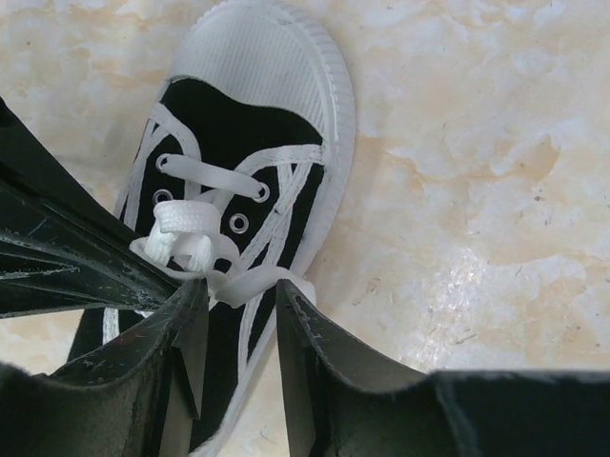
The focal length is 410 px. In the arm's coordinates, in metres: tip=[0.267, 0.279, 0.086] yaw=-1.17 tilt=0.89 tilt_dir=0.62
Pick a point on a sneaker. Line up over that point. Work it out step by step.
Sneaker: at (242, 166)
Spot straight below the gripper: (239, 287)
Error right in the picture ≈ -0.006 m
Error up in the picture ≈ 0.048 m
Picture right, in the arm's axes = (cos(yaw), sin(yaw)) = (cos(-1.17), sin(-1.17)) = (0.390, -0.921)
Picture up, in the arm's axes = (-sin(yaw), cos(yaw)) = (0.921, 0.390)
Move = error right × picture right + error up × picture up = -0.006 × (0.390, -0.921) + 0.048 × (0.921, 0.390) = (0.042, 0.024) m
Target = tip + move = (0.267, 0.279) + (0.042, 0.024) = (0.309, 0.303) m
Distance to move = √(0.042² + 0.024²) = 0.048 m
Lined up to begin with (within 0.02 m)? 0.048 ≥ 0.02, so no
